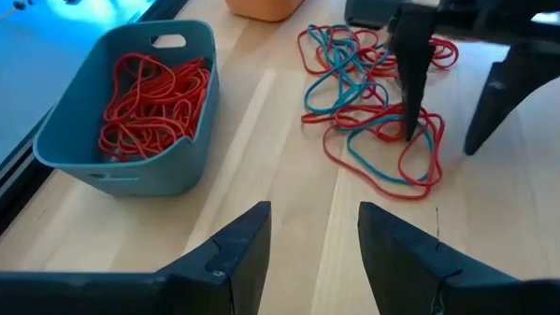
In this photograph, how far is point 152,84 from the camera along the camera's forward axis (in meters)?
0.284

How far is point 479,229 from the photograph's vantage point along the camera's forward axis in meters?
0.200

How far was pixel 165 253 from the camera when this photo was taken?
0.214 m

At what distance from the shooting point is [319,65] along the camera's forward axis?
0.311m

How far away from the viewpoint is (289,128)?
0.878ft

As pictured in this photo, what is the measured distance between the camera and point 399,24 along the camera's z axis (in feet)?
0.640

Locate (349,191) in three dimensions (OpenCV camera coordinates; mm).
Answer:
(52, 25, 227)

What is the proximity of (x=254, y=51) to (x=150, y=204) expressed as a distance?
0.195m

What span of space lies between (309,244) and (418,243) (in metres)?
0.142

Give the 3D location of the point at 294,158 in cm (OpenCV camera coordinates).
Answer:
(1.2, 0.1, 24.9)

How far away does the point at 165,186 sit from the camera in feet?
0.720

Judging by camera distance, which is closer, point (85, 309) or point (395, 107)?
point (85, 309)

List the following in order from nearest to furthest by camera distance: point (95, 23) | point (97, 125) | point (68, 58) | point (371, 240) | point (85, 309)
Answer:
point (85, 309), point (371, 240), point (97, 125), point (68, 58), point (95, 23)

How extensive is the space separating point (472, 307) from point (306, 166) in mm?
196

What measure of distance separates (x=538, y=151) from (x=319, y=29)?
0.240 metres

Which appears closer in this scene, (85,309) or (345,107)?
(85,309)

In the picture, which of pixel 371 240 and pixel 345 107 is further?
pixel 345 107

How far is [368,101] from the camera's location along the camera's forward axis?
0.277m

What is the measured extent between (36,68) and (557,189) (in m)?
2.297

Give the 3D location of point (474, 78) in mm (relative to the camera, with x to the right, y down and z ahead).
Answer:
(184, -74, 280)

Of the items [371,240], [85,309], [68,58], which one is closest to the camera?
[85,309]

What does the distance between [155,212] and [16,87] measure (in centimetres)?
203.6

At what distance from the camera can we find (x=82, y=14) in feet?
6.803
